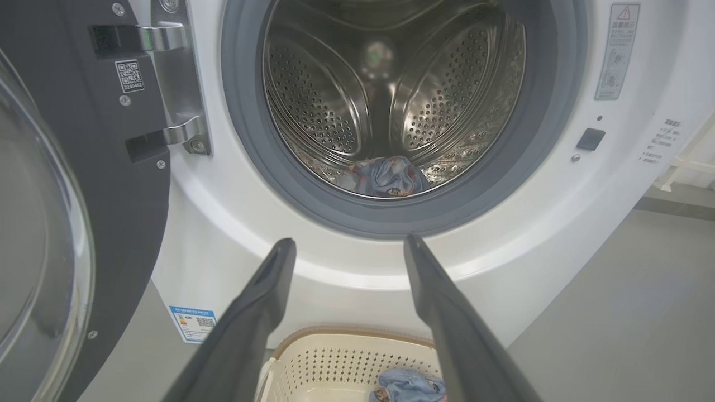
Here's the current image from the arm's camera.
Estimate the distance from the camera to the spot at pixel x=608, y=283.
Answer: 76.4 cm
The spot at pixel x=380, y=210 — depth?
Answer: 36.8 cm
Which has more distance from the camera: the spot at pixel x=661, y=127 or the spot at pixel x=133, y=39?
Answer: The spot at pixel x=661, y=127
Please verify whether the lens is less than 6.8 cm from the spot at pixel x=73, y=193.
Answer: No
Distance between the spot at pixel x=380, y=210 and the spot at pixel x=608, y=283 please
Answer: 83.2 cm
How far is the spot at pixel x=287, y=194 from me, looking through this camera?
Answer: 31.3 cm
